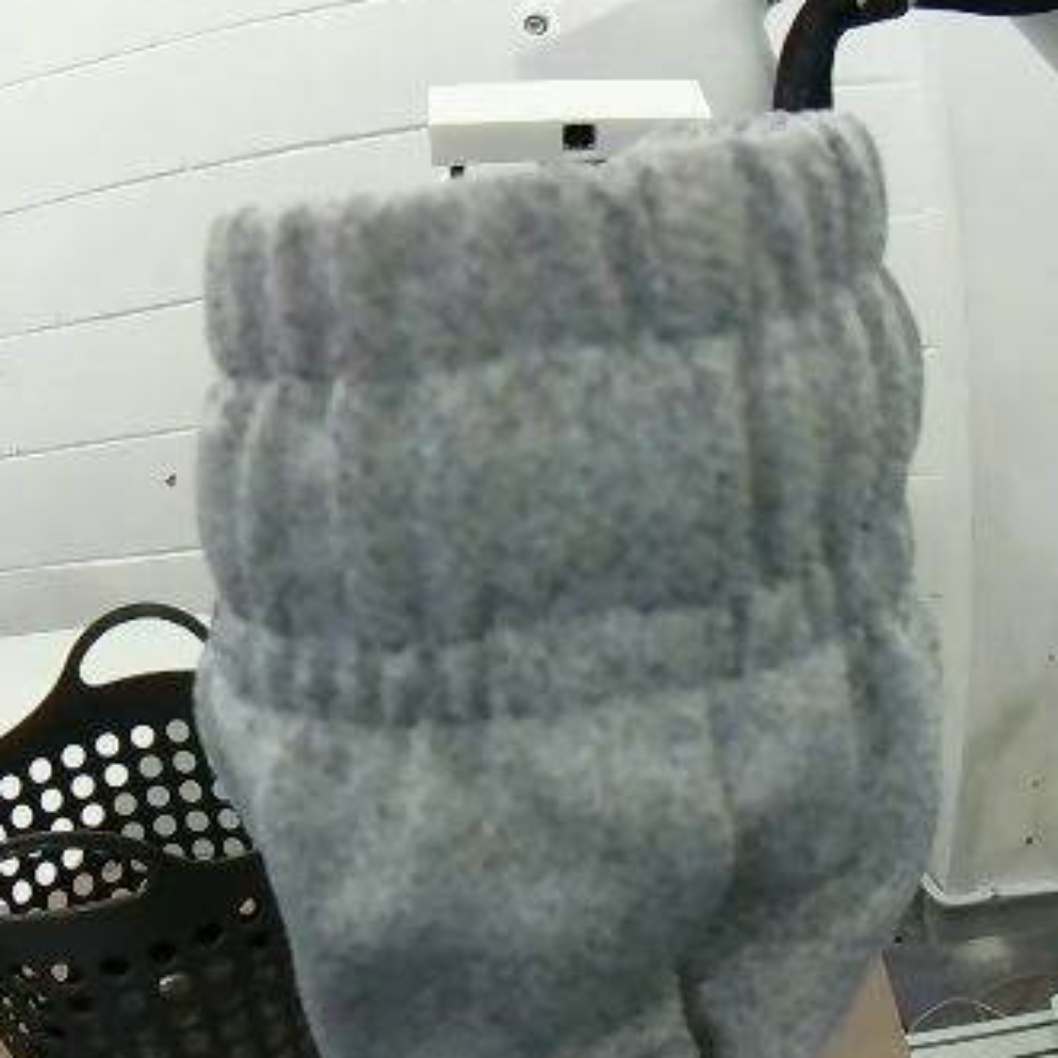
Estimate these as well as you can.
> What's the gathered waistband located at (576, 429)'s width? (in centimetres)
Roughly 3.4 centimetres.
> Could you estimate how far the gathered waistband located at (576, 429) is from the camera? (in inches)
Roughly 2.7 inches.
